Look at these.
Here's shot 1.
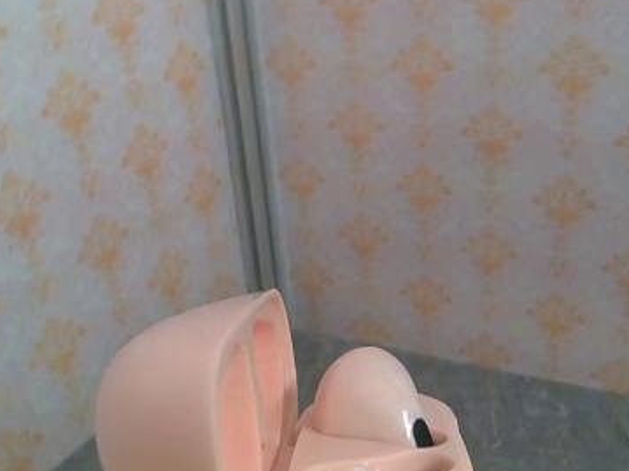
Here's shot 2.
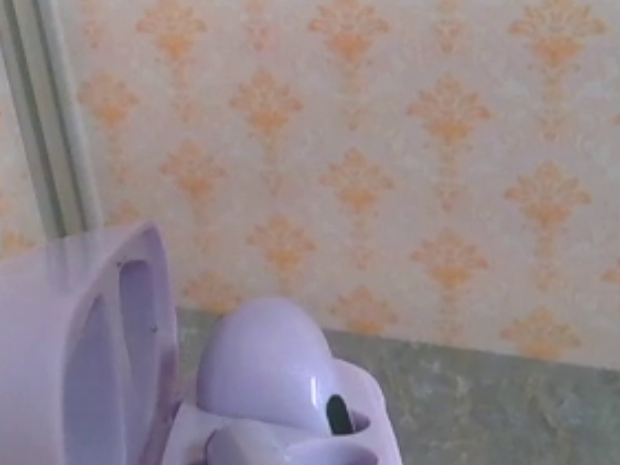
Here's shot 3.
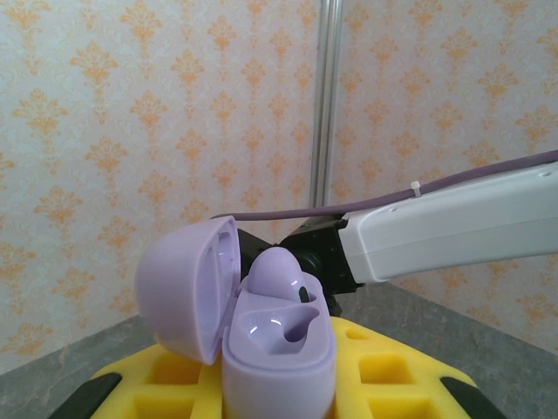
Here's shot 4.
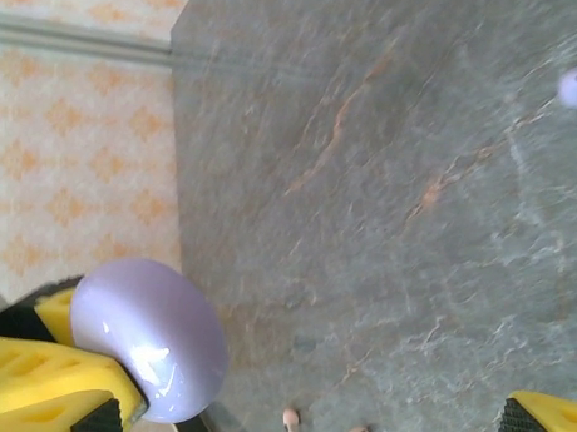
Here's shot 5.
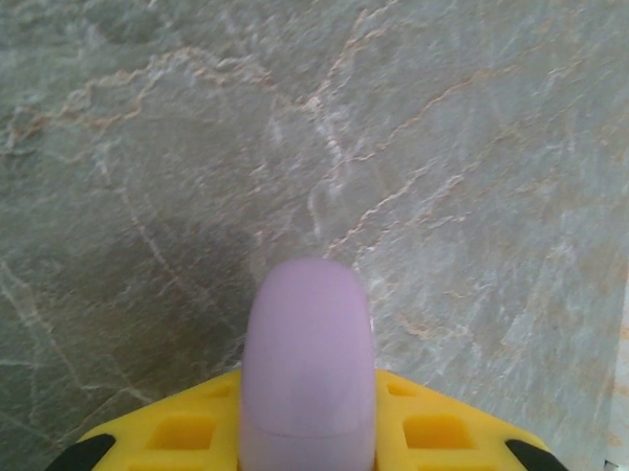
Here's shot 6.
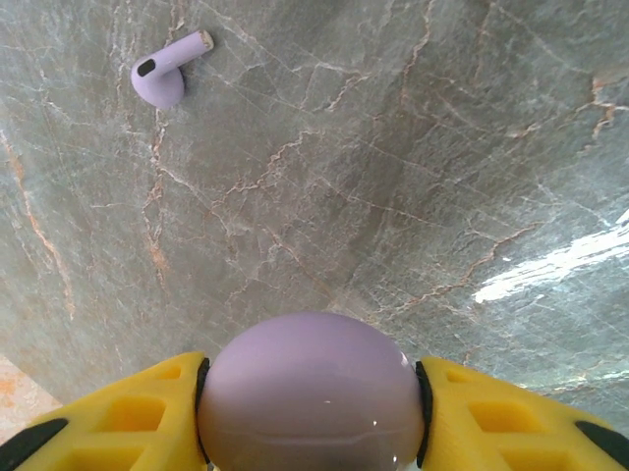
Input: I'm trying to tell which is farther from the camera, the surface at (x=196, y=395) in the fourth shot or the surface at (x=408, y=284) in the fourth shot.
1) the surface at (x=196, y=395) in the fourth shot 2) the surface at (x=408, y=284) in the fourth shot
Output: 2
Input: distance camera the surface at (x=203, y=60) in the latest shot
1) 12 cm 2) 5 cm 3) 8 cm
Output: 1
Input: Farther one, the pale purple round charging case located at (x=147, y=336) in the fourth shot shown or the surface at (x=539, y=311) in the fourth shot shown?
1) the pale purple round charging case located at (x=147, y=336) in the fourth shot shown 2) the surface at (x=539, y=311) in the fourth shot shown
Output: 2
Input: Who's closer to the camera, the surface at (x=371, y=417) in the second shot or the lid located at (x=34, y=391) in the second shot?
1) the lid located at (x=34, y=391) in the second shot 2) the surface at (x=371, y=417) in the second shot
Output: 1
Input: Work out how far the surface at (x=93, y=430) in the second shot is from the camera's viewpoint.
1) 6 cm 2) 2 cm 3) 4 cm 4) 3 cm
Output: 1
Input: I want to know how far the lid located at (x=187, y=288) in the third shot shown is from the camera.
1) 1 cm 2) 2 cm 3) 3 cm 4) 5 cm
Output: 4
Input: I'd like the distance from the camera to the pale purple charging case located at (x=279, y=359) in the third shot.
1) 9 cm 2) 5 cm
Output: 2
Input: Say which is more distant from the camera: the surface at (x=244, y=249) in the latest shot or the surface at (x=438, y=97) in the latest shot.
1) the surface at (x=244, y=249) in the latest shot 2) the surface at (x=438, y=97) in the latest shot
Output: 1
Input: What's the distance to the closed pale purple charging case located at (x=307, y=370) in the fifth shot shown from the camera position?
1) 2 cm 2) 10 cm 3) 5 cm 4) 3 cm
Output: 3
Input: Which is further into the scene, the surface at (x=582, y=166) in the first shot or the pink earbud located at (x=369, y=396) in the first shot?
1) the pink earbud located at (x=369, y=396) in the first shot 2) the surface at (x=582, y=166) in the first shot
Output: 2
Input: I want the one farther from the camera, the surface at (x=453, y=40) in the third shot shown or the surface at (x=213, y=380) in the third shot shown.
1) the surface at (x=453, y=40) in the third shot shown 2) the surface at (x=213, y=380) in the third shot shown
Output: 1
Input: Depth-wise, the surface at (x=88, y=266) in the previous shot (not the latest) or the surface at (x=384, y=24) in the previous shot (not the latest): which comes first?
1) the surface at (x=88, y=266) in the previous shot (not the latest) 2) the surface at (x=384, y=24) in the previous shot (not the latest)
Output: 1
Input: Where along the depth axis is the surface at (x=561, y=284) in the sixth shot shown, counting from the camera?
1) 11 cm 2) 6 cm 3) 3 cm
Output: 1
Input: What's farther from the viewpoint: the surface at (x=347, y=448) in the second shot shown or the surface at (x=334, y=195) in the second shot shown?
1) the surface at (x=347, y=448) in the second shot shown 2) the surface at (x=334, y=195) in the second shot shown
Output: 2
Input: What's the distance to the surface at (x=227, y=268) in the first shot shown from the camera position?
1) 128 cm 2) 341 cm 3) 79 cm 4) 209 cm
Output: 3
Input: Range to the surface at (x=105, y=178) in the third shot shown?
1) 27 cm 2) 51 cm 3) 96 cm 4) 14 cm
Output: 2
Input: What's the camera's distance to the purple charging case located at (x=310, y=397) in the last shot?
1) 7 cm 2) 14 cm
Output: 1
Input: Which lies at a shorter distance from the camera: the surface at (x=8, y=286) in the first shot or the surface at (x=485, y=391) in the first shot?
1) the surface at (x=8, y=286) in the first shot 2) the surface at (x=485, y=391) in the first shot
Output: 1
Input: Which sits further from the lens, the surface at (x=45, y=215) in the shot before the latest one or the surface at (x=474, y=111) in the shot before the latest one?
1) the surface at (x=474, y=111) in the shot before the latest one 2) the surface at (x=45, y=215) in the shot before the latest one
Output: 1
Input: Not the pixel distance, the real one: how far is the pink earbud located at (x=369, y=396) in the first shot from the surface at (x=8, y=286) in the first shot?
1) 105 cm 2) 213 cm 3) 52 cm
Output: 3
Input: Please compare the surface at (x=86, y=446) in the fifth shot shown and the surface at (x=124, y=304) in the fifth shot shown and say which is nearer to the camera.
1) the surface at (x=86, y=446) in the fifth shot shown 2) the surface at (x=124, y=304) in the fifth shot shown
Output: 1
